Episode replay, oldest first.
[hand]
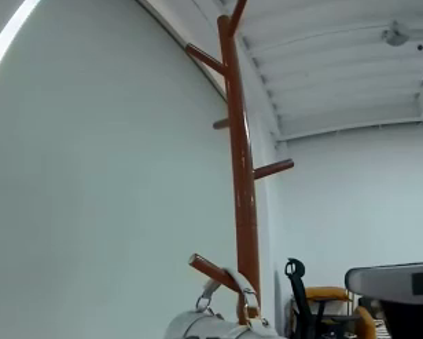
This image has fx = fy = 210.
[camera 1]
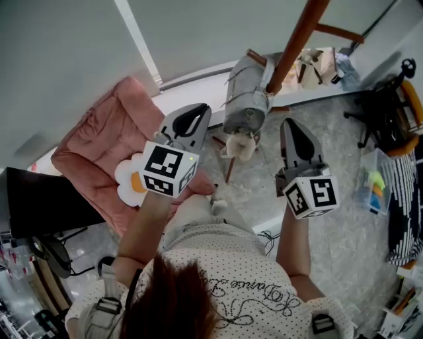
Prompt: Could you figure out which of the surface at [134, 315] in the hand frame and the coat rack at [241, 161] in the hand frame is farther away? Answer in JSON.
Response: {"value": "surface at [134, 315] in the hand frame"}

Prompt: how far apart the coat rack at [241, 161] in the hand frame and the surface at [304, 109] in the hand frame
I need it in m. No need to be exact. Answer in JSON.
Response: {"value_m": 2.74}

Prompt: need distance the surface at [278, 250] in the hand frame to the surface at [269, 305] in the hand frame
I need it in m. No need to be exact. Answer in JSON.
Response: {"value_m": 0.57}

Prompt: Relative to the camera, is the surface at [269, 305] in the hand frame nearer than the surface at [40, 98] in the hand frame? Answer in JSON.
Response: {"value": false}

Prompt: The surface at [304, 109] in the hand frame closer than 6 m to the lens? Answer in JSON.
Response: {"value": true}

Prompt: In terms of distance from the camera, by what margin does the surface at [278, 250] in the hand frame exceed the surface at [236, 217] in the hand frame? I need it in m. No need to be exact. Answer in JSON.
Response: {"value_m": 1.59}

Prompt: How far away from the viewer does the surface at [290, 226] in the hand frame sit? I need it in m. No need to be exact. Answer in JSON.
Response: {"value_m": 2.55}

